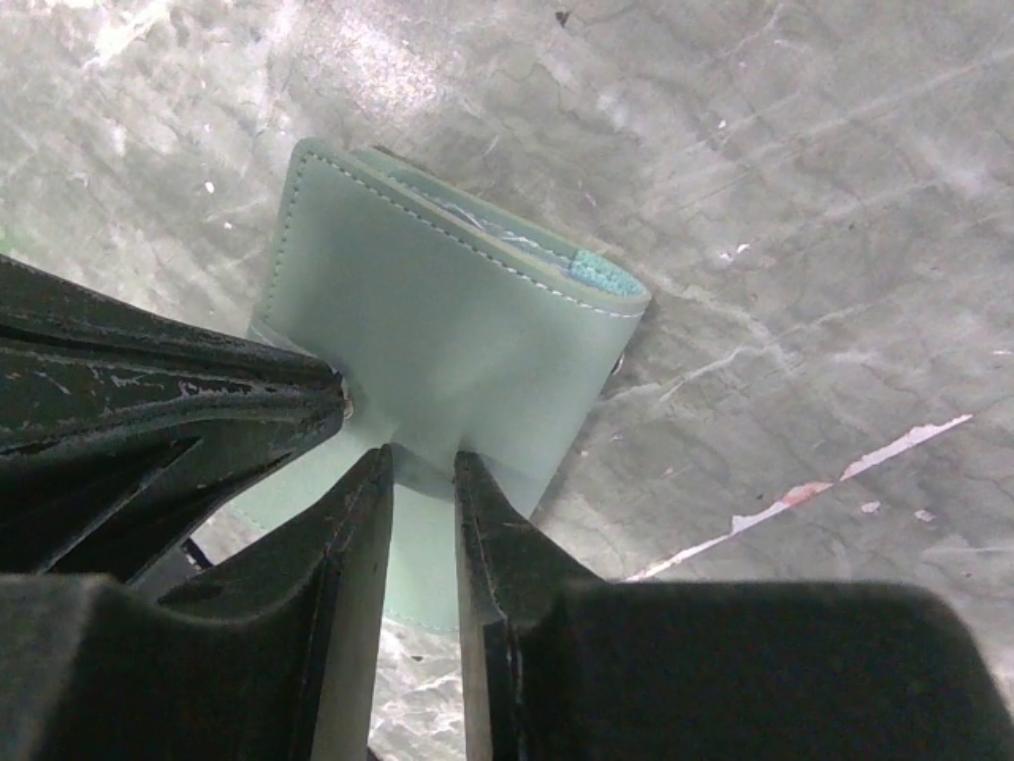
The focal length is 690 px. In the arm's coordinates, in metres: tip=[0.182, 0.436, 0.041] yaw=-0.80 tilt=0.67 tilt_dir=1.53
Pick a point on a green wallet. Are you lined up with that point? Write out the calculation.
Green wallet: pixel (469, 317)
Where the gripper would land if lowered straight down: (432, 453)
Gap right in the picture: about 0.009 m
Gap up in the picture: about 0.033 m
Picture right, in the arm's axes = (cos(yaw), sin(yaw)) = (cos(-0.80), sin(-0.80)) = (0.697, -0.717)
Picture up, in the arm's axes = (-sin(yaw), cos(yaw)) = (0.717, 0.697)
Move = gap right * picture right + gap up * picture up = 0.009 * (0.697, -0.717) + 0.033 * (0.717, 0.697) = (0.030, 0.017) m
New position = tip + move = (0.182, 0.436) + (0.030, 0.017) = (0.212, 0.453) m
Length of the move = sqrt(0.030^2 + 0.017^2) = 0.034 m
Lined up (within 0.02 m)? 0.034 >= 0.02, so no
